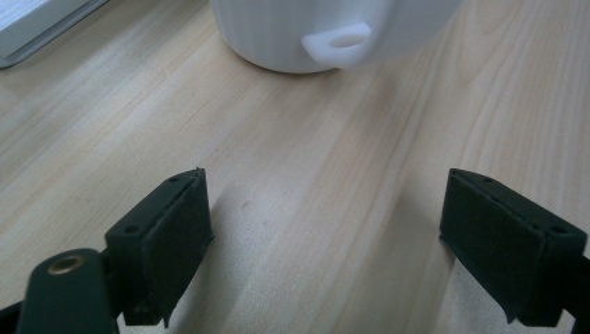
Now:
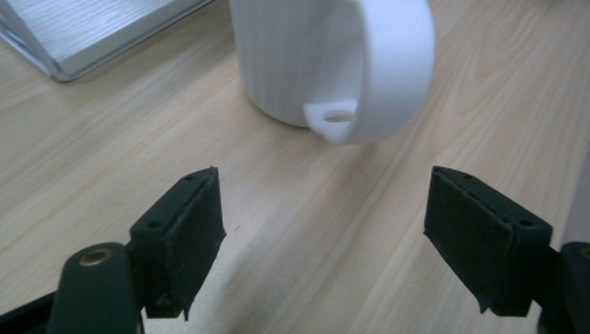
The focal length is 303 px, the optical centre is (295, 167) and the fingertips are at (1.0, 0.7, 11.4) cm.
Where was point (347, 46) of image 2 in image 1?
out of view
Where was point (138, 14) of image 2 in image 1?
out of view
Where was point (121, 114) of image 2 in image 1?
[79, 95]
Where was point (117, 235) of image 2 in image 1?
[92, 239]
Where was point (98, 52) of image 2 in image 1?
[36, 26]
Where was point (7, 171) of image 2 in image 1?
out of view
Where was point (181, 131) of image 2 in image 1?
[156, 102]
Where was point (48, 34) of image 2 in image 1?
out of view
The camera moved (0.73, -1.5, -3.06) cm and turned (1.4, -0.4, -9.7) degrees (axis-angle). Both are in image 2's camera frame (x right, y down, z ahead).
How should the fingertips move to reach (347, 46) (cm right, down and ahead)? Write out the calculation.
Same point in image 1: out of view, so can't triangulate
Depth ≈ 11.9 cm
Right of the camera = (x - centre x) × depth / focal length = (347 - 295) × 11.9 / 303 = 2.0 cm
Down from the camera = (y - centre y) × depth / focal length = (46 - 167) × 11.9 / 303 = -4.8 cm
From the fingertips = (right, down, depth) - fingertips = (2.0, -4.8, 11.9) - (1.0, 0.7, 11.4) = (1.0, -5.5, 0.5) cm
If I closed now, would that point be between the fingertips? no
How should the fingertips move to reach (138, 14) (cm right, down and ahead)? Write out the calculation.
Same point in image 1: out of view, so can't triangulate
Depth ≈ 18.3 cm
Right of the camera = (x - centre x) × depth / focal length = (138 - 295) × 18.3 / 303 = -9.5 cm
Down from the camera = (y - centre y) × depth / focal length = (14 - 167) × 18.3 / 303 = -9.2 cm
From the fingertips = (right, down, depth) - fingertips = (-9.5, -9.2, 18.3) - (1.0, 0.7, 11.4) = (-10.5, -9.9, 6.9) cm
If I closed now, would that point be between the fingertips? no
